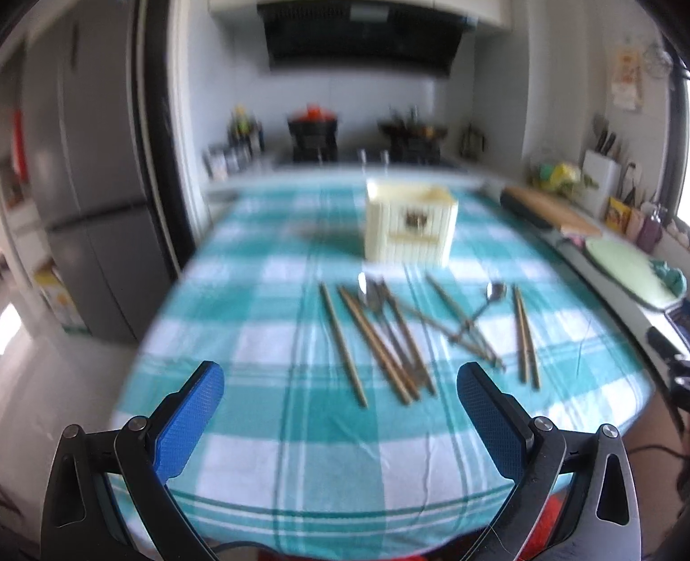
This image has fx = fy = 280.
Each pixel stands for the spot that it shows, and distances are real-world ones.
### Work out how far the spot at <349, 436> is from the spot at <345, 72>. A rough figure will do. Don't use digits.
Fifty-seven inches.

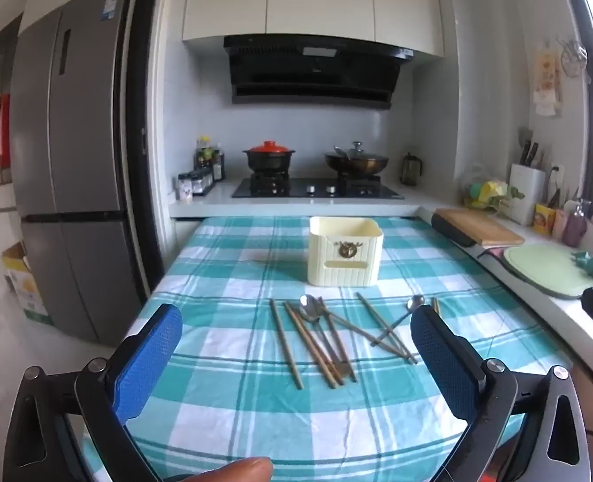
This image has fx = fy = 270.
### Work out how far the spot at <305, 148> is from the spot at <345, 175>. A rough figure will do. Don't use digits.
Fifteen inches.

